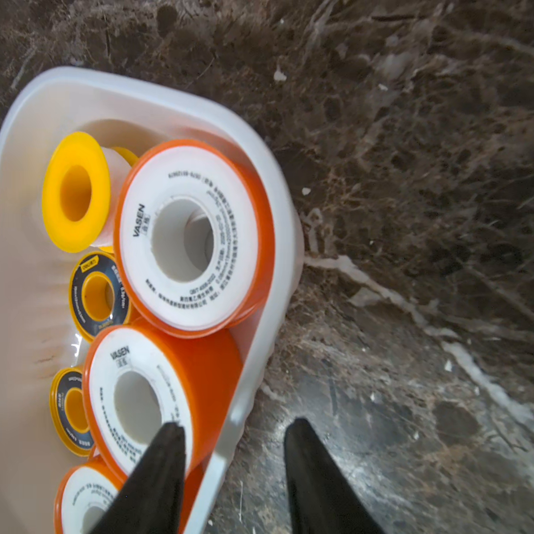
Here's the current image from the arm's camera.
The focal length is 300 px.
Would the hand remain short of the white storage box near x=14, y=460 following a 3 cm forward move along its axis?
Yes
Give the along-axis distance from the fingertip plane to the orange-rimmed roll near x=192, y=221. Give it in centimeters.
6.0
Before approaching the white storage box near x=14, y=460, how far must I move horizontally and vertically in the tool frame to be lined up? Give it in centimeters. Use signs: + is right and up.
[-14.8, -11.1]
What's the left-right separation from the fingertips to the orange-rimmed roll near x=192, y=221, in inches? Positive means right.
-0.7
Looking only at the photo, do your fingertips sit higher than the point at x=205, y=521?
Yes
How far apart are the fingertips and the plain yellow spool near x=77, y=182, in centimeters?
14.1
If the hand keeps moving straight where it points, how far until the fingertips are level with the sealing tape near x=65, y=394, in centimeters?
8.6
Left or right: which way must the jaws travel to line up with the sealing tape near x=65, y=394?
left
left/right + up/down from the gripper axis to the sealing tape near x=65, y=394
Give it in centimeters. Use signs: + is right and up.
[-11.9, -8.1]
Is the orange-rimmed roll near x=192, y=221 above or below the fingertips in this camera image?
Above
